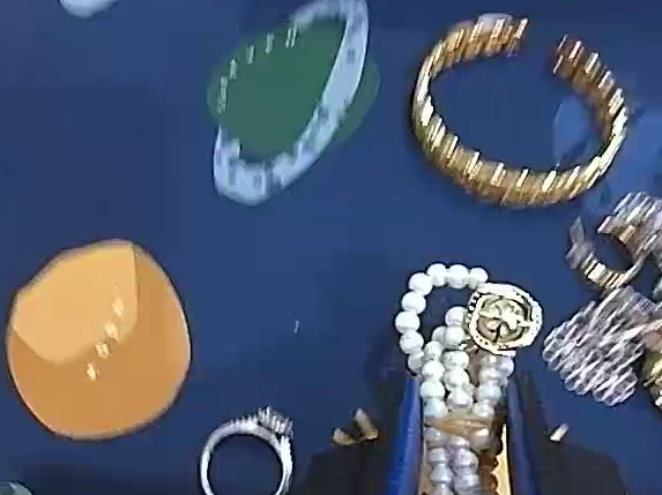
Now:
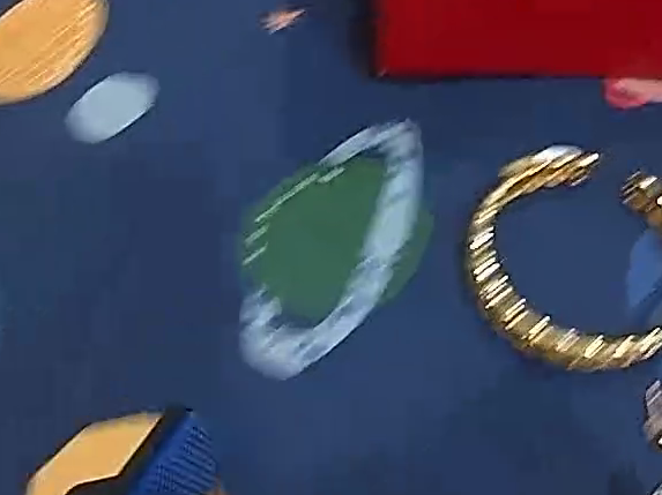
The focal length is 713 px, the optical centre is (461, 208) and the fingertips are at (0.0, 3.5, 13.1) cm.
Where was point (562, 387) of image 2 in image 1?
[493, 218]
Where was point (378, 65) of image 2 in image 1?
out of view
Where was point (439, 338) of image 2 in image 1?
[385, 175]
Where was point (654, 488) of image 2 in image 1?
[577, 309]
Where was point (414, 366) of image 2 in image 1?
[361, 196]
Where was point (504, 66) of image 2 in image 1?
out of view
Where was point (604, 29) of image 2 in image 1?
out of view
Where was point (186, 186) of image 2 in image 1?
[160, 49]
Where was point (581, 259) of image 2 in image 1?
[512, 110]
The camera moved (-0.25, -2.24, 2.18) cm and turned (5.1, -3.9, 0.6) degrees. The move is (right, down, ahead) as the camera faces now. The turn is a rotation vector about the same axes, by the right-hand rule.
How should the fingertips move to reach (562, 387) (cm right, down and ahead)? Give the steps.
Match in image 1: (493, 218)
Lens distortion: small
With the camera's turn undone = (493, 218) rotated by (-5.1, 3.9, -0.6) degrees = (543, 281)
Disparity in y = 281 - 387 = -106 px
Pixels from centre = 281 - 208 = 73 px
Depth = (focal length × move down - pixels from centre × move ahead) / disparity = (713 × (-2.24) - 73 × 2.18) / (-106) = (-1597.12 - 159.14) / (-106) = -1756.26 / (-106) = 16.6 cm
Right of the camera = (x - centre x) × depth / focal length = (562 - 461) × 16.6 / 713 = 2.4 cm
Down from the camera = (y - centre y) × depth / focal length = (387 - 208) × 16.6 / 713 = 4.2 cm
Offset = (right, down, depth) - fingertips = (2.4, 4.2, 16.6) - (0.0, 3.5, 13.1) = (2.4, 0.7, 3.5) cm
If I closed now, would that point be between the fingertips? no
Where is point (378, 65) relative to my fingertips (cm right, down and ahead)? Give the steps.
Match in image 1: out of view, so can't triangulate
Depth by eye ≈ 19.8 cm
Right of the camera ≈ -2.4 cm
Down from the camera ≈ -4.1 cm
Offset = (right, down, depth) - fingertips = (-2.4, -4.1, 19.8) - (0.0, 3.5, 13.1) = (-2.4, -7.6, 6.7) cm
If I closed now, would that point be between the fingertips? no
